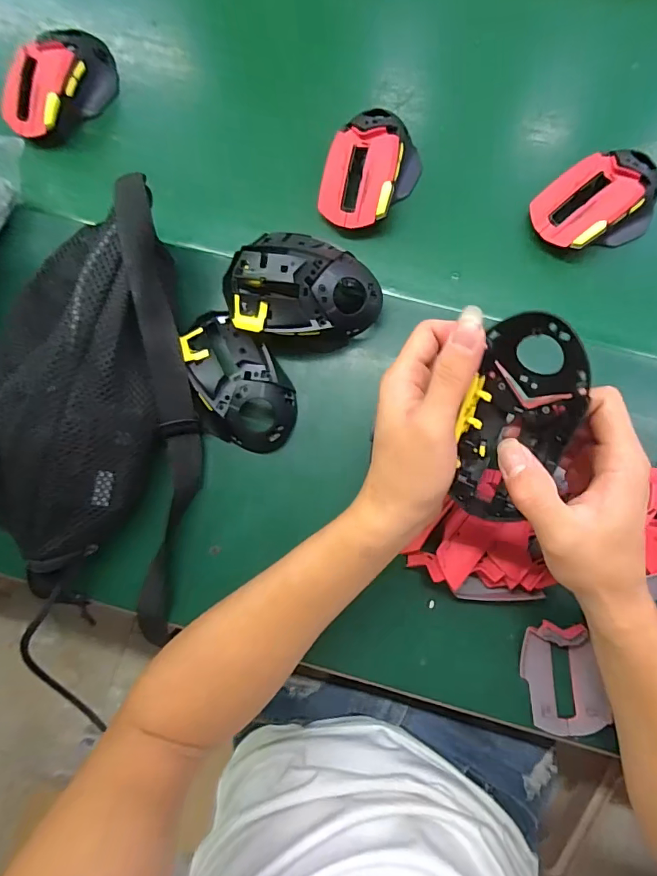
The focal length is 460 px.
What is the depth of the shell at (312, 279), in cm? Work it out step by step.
Edge pixels: (222, 283), (381, 288)
True size ≈ 12.4 cm
Size in pixels = √((381 − 222)² + (288 − 283)²) = 159 px
Distance from the camera = focal length × true size ÷ size in pixels = 460 × 12.4 ÷ 159 = 35.9 cm
